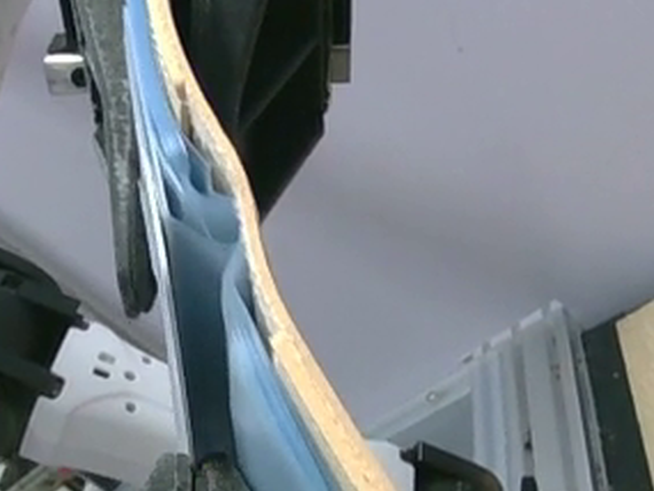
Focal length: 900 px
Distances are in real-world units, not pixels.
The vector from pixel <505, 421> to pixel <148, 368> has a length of 35.2cm.
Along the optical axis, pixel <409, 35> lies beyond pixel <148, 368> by 19.0cm.
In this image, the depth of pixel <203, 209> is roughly 12.0cm.
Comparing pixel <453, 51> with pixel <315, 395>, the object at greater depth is pixel <453, 51>.
